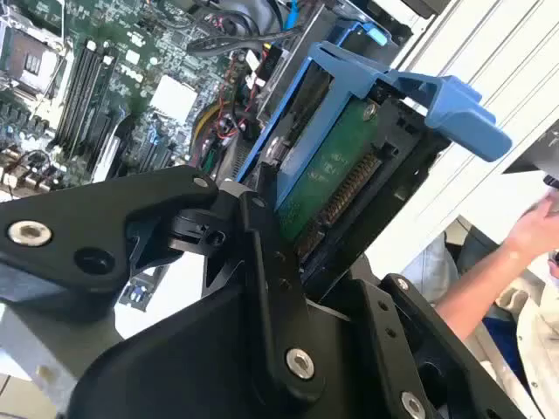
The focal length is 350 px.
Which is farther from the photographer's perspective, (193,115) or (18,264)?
(193,115)

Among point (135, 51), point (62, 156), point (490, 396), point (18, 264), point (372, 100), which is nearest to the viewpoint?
point (18, 264)

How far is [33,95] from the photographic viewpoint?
16.54 inches

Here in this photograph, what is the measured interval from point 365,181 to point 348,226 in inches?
0.58

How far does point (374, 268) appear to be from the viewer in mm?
594

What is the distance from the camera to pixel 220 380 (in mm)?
62

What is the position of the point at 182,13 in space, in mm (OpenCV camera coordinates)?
(-105, -214, 377)

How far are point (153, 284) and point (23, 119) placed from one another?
10.51 inches

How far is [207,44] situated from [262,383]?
0.258 m

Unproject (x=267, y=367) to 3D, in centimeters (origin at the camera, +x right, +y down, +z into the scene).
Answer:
(-0.2, 2.9, 6.2)

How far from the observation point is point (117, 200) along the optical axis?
0.270 feet

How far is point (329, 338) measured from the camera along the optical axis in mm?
87

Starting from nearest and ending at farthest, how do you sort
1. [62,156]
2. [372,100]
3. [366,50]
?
[372,100]
[366,50]
[62,156]

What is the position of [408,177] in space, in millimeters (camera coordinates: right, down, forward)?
(37, -9, 97)

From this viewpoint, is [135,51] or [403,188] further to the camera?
[135,51]

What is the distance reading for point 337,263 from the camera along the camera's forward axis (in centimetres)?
11.1

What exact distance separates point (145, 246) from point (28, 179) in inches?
18.84

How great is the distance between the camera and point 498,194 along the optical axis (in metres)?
0.623

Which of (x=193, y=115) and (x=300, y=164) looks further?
(x=193, y=115)

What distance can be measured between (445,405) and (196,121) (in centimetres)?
34.7

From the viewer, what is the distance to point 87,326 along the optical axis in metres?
0.065

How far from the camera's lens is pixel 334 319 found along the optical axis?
9.3cm

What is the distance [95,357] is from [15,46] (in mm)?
475
